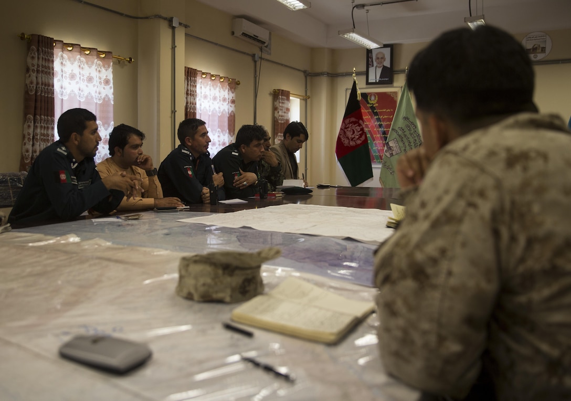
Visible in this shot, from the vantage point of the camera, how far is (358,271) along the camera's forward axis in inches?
55.9

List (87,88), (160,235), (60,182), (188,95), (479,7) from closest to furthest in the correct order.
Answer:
(160,235) < (60,182) < (87,88) < (188,95) < (479,7)

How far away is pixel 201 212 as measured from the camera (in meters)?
2.75

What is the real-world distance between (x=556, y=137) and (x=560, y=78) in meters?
7.49

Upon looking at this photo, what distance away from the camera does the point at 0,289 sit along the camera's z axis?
3.94ft

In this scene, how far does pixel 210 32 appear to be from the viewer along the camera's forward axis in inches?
247

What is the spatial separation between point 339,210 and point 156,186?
1.37 metres

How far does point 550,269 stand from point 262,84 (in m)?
7.05

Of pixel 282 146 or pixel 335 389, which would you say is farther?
pixel 282 146

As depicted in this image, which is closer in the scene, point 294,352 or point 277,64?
point 294,352

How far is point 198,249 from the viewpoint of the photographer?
5.55 feet

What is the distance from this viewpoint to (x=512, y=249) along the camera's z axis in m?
0.67

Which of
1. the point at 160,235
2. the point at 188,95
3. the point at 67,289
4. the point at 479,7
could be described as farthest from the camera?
the point at 479,7

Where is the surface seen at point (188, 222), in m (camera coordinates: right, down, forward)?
(-0.47, 0.11, 2.35)

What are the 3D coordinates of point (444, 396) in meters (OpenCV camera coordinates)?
(0.25, 0.30, 0.75)

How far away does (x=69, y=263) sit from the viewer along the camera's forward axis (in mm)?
1457

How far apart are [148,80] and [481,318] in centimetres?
520

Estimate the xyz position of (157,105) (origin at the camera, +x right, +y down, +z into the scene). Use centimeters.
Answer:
(-140, -105, 532)

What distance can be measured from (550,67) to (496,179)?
761 centimetres

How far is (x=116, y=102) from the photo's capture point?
17.0ft

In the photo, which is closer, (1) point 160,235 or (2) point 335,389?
(2) point 335,389

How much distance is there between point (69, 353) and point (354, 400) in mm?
468

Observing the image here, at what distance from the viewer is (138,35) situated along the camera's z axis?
5324mm
